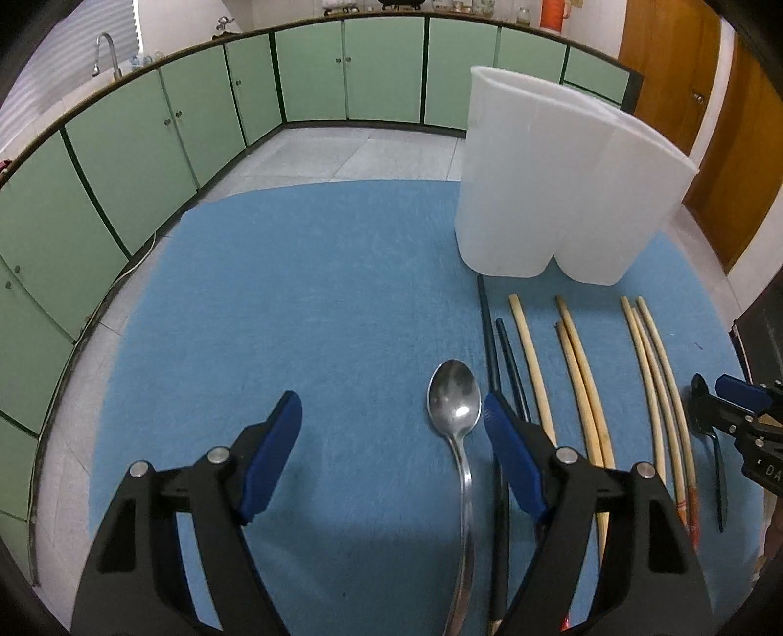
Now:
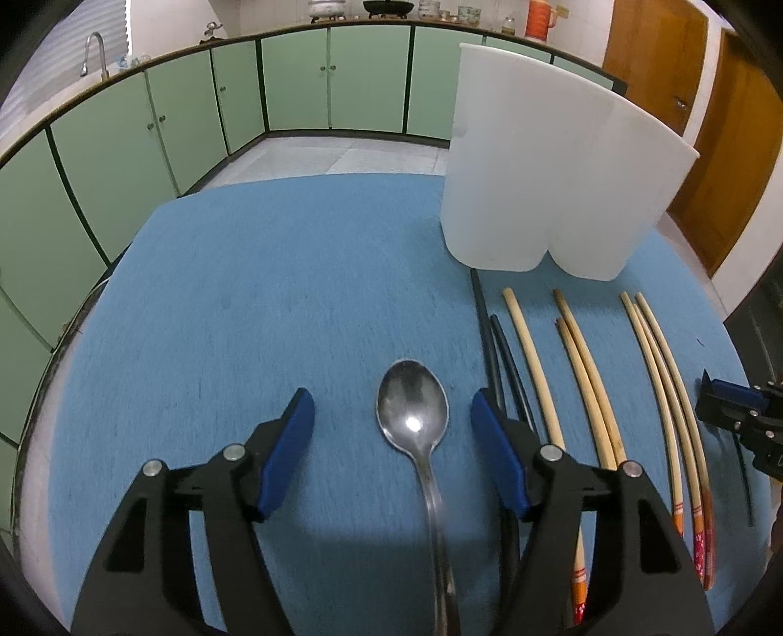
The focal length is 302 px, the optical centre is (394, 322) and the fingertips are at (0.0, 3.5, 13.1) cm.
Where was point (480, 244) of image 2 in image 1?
[490, 253]
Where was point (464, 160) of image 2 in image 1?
[476, 176]
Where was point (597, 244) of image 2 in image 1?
[599, 252]
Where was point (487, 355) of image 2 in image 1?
[488, 356]
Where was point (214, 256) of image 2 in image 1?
[251, 262]
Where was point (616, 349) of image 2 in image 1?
[612, 352]
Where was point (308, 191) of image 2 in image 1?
[336, 196]
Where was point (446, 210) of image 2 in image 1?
[460, 219]
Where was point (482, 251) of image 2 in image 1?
[491, 259]
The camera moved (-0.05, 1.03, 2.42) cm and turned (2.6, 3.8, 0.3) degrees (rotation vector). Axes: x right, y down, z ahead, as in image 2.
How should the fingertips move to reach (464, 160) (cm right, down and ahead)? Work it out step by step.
In image 1: (476, 176)
Lens distortion: too large to triangulate
Depth by eye ≈ 13.6 cm
Right of the camera ≈ 3.6 cm
Down from the camera ≈ -8.3 cm
From the fingertips = (right, down, depth) − fingertips = (3.6, -8.3, 13.6) − (0.0, 3.5, 13.1) = (3.6, -11.8, 0.5) cm
Is that point where the fingertips would close? no
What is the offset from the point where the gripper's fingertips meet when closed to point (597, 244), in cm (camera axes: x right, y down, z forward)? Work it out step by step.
In image 1: (599, 252)
Lens distortion: significant, but it mostly cancels in the depth
Without the rotation = (599, 252) rotated by (-2.6, -3.8, -0.3) degrees = (569, 268)
Shift in x = 569 − 597 = -28 px
Pixels from centre = 569 − 394 = 175 px
Depth = (focal length × move right − pixels from centre × move ahead) / shift = (302 × (-0.05) − 175 × 2.42) / (-28) = (-15.1 − 423.5) / (-28) = -438.6 / (-28) = 15.7 cm
Right of the camera ≈ 13.0 cm
Down from the camera ≈ -5.0 cm
From the fingertips = (right, down, depth) − fingertips = (13.0, -5.0, 15.7) − (0.0, 3.5, 13.1) = (13.0, -8.5, 2.6) cm
Is that point where the fingertips would close? no
